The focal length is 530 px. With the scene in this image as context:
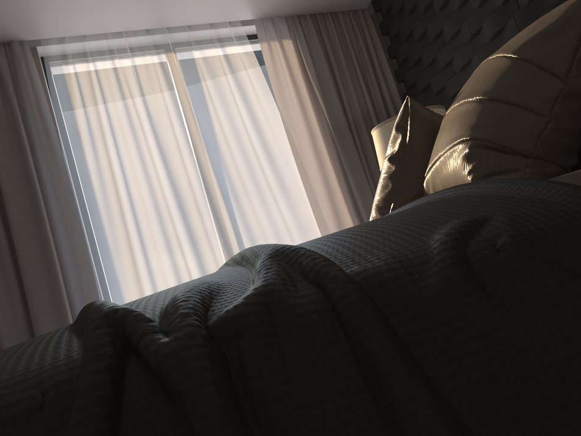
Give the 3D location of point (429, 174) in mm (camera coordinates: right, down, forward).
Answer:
(378, -120, 1420)

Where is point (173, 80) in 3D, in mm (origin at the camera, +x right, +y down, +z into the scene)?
(-787, -938, 3750)

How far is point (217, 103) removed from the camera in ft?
12.7

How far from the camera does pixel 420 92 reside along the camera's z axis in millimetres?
3765

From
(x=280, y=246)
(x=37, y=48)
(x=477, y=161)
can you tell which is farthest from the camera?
(x=37, y=48)

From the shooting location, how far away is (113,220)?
348cm

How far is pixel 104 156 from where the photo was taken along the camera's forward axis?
353 cm

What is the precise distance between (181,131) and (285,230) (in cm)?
99

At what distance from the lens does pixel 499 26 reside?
2611mm

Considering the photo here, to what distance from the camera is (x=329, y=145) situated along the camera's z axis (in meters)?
3.90

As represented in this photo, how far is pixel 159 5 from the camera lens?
352 centimetres

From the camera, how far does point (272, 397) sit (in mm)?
338

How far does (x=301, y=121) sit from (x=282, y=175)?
45 cm

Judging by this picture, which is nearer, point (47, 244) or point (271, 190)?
point (47, 244)

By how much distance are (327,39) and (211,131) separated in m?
1.19

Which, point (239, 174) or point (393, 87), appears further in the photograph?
point (393, 87)

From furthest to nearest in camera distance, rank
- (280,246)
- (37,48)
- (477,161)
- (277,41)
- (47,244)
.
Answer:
(277,41) > (37,48) > (47,244) > (477,161) > (280,246)

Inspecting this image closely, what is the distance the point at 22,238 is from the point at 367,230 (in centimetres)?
312

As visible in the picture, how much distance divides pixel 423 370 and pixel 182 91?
3624mm

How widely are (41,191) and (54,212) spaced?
182 mm

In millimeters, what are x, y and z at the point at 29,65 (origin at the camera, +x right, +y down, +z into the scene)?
(-1618, -959, 3548)

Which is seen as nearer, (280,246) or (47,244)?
(280,246)

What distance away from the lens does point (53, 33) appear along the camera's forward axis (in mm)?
3548
